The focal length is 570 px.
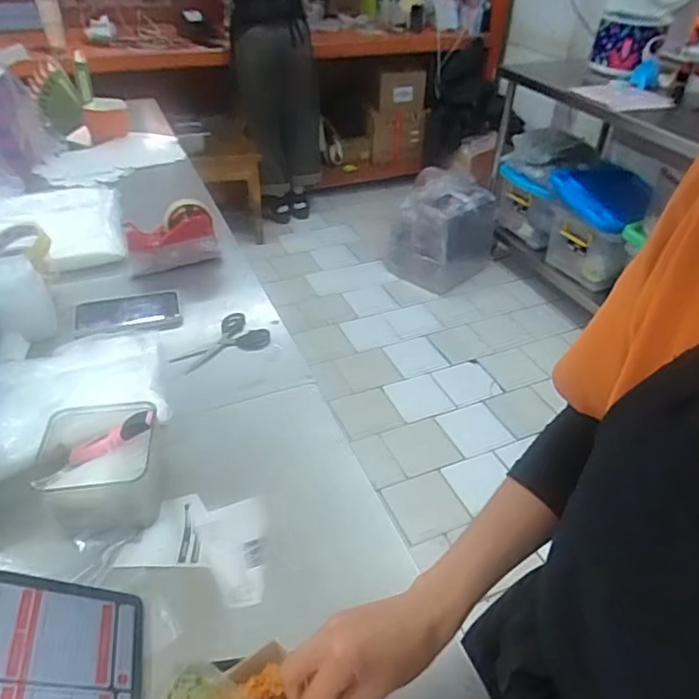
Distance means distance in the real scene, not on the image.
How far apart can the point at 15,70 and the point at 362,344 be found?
4.580 feet

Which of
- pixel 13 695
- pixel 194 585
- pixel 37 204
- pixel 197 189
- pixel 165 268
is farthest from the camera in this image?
pixel 197 189

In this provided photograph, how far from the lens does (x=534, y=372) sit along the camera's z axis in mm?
2170

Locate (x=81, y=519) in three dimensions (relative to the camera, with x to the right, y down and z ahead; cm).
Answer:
(-27.3, 17.3, 57.9)

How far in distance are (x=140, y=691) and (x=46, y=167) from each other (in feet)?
4.516

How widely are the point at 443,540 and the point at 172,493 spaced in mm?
1046

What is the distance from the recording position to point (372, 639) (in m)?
0.393

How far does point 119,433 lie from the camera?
64.0 cm

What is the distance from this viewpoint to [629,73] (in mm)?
2169

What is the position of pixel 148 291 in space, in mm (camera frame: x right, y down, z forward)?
(-359, -104, 1016)

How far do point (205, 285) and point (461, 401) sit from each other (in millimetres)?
1196

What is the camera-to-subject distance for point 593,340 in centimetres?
38.3

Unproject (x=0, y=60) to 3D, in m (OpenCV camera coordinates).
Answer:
(-0.890, -0.737, 1.451)

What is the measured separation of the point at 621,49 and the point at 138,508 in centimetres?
237.7

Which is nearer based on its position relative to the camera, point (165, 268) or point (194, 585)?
point (194, 585)

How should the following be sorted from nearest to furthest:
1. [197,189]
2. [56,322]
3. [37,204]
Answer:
[56,322] < [37,204] < [197,189]

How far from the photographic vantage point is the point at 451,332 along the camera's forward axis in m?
2.374

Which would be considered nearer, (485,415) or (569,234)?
(485,415)

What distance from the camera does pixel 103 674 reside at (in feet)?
1.566

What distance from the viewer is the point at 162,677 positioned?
19.80 inches

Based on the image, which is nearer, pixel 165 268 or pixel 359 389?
pixel 165 268

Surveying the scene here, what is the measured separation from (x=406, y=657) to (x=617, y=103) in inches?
92.43

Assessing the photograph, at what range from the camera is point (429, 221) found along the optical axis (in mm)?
2447
